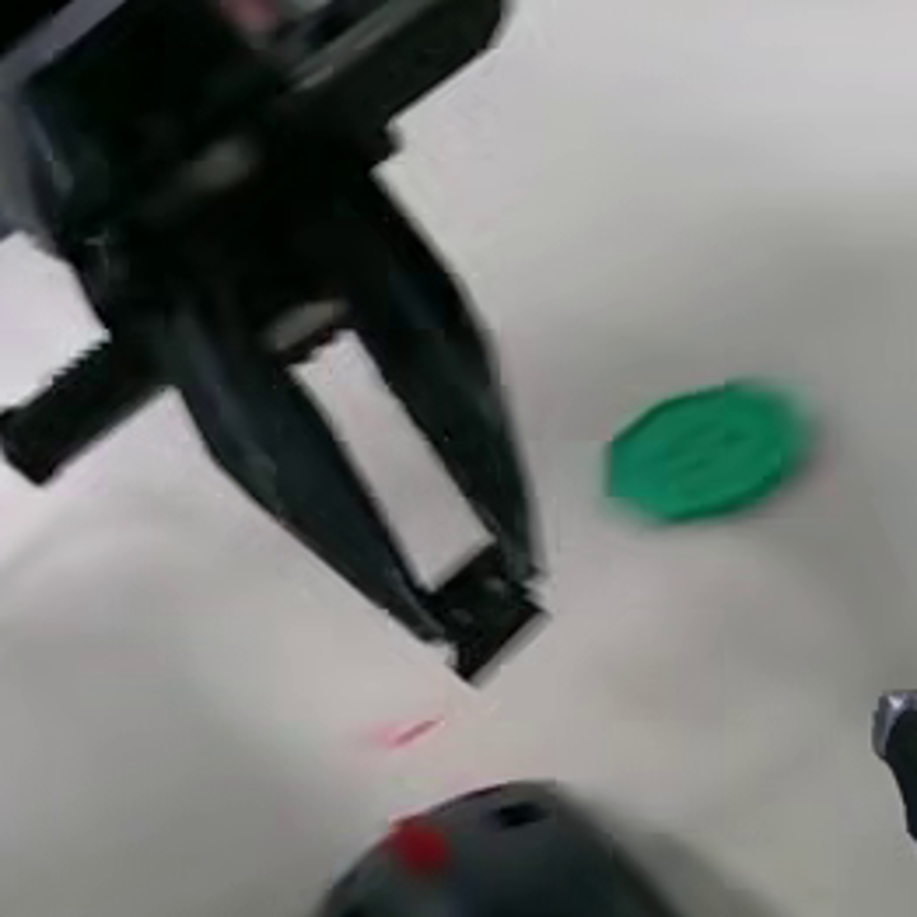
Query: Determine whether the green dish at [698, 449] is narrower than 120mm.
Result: yep
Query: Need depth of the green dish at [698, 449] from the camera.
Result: Roughly 31.7cm.
